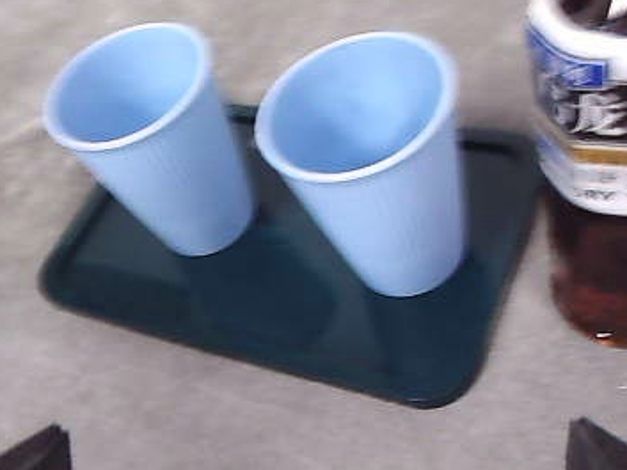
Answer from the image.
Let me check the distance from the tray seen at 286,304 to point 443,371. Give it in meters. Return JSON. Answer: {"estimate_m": 0.092}
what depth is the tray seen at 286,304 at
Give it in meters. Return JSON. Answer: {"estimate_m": 0.413}
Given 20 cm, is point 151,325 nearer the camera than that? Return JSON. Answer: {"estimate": false}
